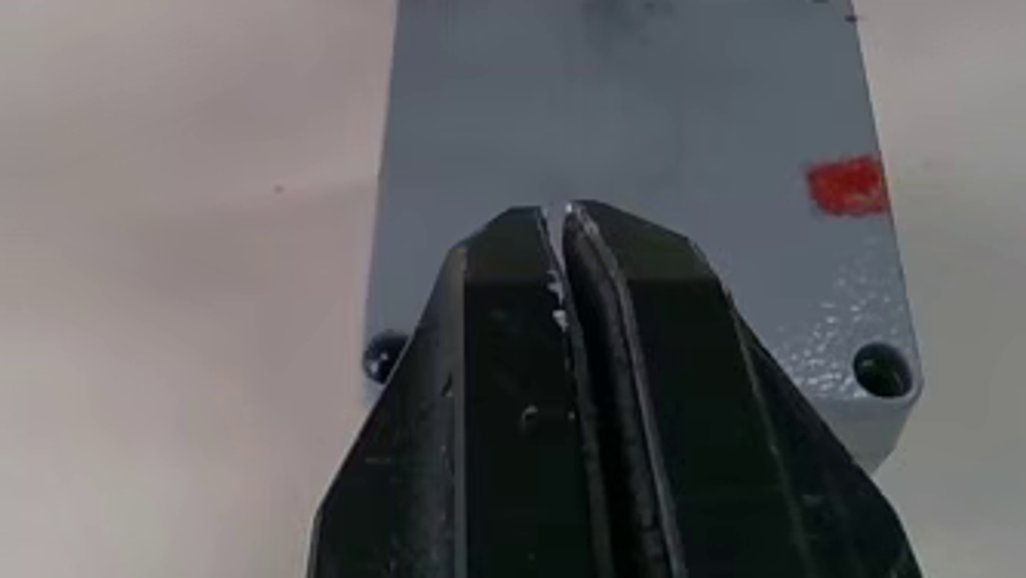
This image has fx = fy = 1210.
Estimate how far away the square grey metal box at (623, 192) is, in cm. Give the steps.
Actual span ≈ 7.1 cm
Endpoints: (381, 167), (891, 221)
Span in the image = √((891 - 381)² + (221 - 167)²) = 513 px
Distance from the camera = focal length · actual span / span in the image = 1210 · 7.1 / 513 = 16.7 cm
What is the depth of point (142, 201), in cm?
24.8
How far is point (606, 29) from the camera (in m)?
0.186
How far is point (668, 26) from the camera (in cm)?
18.6
